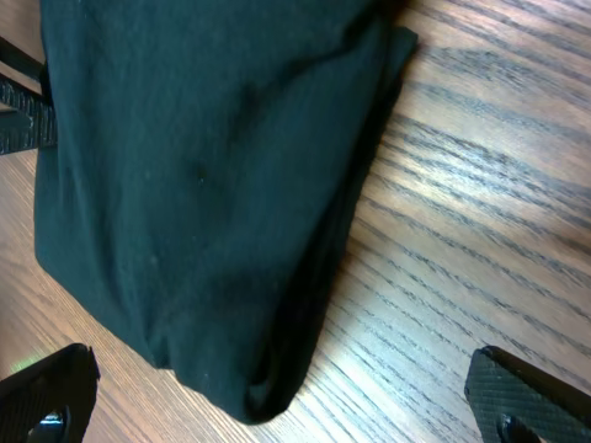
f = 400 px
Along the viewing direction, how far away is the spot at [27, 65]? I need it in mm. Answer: Around 213 mm
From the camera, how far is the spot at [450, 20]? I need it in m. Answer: Around 0.123 m
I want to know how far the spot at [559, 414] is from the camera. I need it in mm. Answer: Around 67 mm
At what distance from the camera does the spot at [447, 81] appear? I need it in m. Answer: Around 0.126 m
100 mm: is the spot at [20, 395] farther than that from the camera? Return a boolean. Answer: False
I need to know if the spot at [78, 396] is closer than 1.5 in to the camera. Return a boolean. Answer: False
